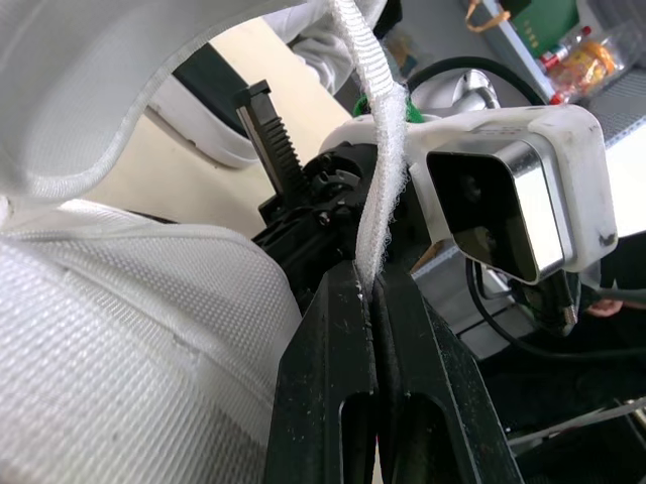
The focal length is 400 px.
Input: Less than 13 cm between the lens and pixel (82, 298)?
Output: yep
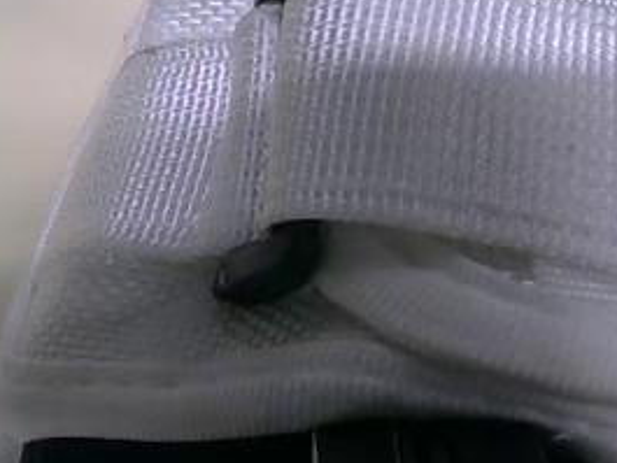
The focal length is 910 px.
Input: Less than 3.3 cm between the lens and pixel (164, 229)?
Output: nope
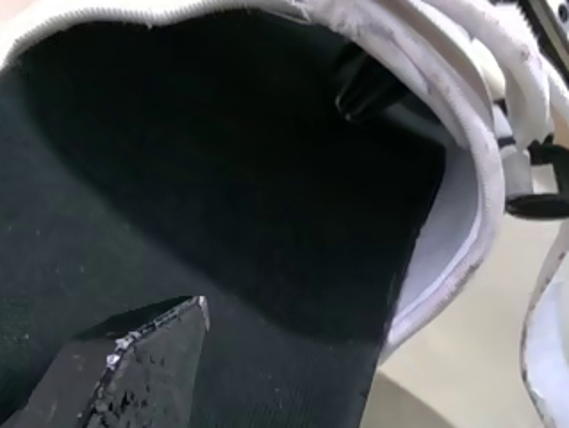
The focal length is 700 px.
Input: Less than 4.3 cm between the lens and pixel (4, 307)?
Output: nope
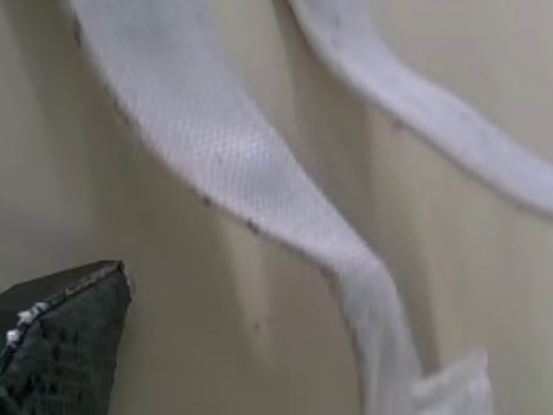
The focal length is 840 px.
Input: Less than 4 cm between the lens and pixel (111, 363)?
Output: nope
